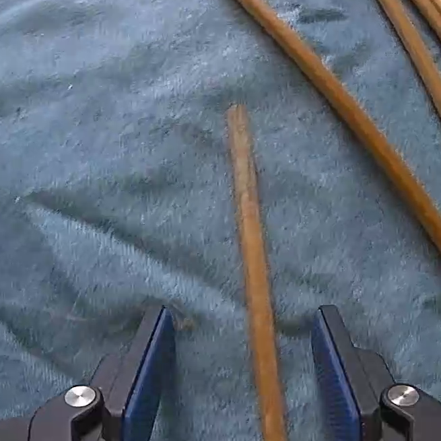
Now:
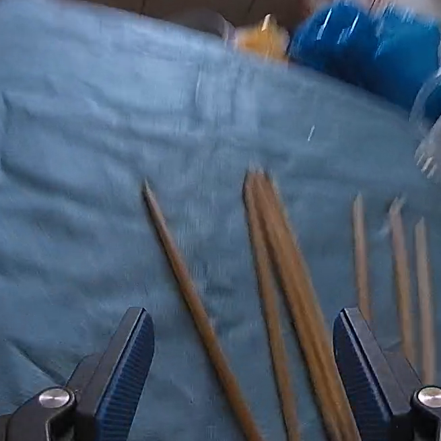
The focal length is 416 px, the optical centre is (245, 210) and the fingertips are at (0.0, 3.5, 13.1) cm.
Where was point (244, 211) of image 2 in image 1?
out of view
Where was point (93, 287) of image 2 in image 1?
[132, 72]
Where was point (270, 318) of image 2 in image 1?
[407, 39]
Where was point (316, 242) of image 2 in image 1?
out of view
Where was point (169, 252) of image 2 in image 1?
out of view
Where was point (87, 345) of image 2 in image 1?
[140, 157]
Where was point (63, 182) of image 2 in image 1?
out of view
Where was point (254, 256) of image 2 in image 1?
out of view
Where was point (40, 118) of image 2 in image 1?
out of view
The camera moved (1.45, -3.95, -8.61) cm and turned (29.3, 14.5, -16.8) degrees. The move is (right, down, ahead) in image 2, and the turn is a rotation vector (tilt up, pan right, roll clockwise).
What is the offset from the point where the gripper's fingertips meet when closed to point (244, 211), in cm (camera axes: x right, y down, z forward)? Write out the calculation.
Same point in image 1: out of view, so can't triangulate
Depth ≈ 32.4 cm
Right of the camera = (x - centre x) × depth / focal length = (244 - 245) × 32.4 / 416 = -0.1 cm
Down from the camera = (y - centre y) × depth / focal length = (211 - 210) × 32.4 / 416 = 0.1 cm
Offset = (right, down, depth) - fingertips = (-0.1, 0.1, 32.4) - (0.0, 3.5, 13.1) = (-0.1, -3.4, 19.3) cm
Would closing now pinch that exact spot? no
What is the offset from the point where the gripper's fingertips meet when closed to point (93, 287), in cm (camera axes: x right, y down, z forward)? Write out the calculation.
Same point in image 1: (132, 72)
Lens distortion: too large to triangulate
Depth ≈ 23.3 cm
Right of the camera ≈ -9.0 cm
Down from the camera ≈ 4.6 cm
Offset = (right, down, depth) - fingertips = (-9.0, 4.6, 23.3) - (0.0, 3.5, 13.1) = (-9.0, 1.1, 10.2) cm
Would closing now pinch that exact spot? no
